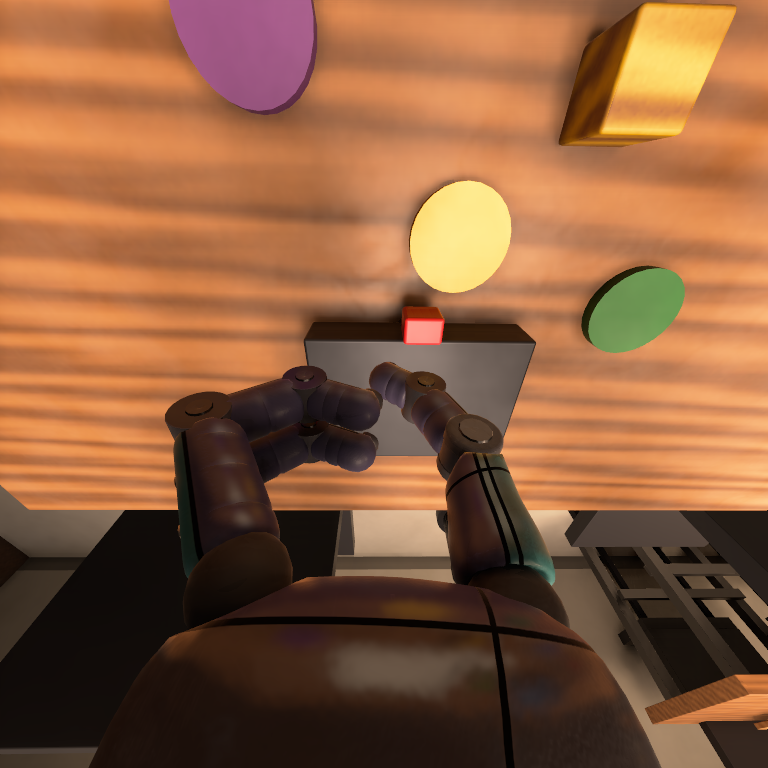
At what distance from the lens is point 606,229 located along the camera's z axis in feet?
0.53

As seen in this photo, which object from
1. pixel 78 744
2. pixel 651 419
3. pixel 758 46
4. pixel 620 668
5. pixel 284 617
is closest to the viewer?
pixel 284 617

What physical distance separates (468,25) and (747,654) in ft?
8.07

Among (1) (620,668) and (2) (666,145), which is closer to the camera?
(2) (666,145)

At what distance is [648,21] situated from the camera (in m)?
0.10

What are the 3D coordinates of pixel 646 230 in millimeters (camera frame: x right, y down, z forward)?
(151, -89, 162)

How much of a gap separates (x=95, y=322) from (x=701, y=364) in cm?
43.5

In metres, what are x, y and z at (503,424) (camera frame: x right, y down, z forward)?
(0.086, 0.029, 0.204)

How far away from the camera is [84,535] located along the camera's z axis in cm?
168.9

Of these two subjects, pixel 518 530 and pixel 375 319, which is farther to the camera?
pixel 375 319

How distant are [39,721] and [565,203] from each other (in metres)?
0.77

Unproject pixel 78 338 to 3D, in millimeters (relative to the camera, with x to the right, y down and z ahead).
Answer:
(-213, -32, 196)

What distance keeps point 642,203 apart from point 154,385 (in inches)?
13.44

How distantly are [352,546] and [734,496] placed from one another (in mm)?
879

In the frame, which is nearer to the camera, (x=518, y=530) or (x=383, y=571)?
(x=518, y=530)

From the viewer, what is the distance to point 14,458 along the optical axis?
0.857 ft

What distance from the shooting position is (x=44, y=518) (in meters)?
1.59

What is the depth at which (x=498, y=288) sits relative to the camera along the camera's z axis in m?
0.18

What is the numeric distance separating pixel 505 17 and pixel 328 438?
186mm

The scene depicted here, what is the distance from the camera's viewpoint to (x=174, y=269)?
17.2 centimetres

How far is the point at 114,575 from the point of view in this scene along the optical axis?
0.49 metres

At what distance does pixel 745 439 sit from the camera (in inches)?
10.10

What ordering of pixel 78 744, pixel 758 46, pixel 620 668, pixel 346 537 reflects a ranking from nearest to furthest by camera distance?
pixel 758 46
pixel 78 744
pixel 346 537
pixel 620 668
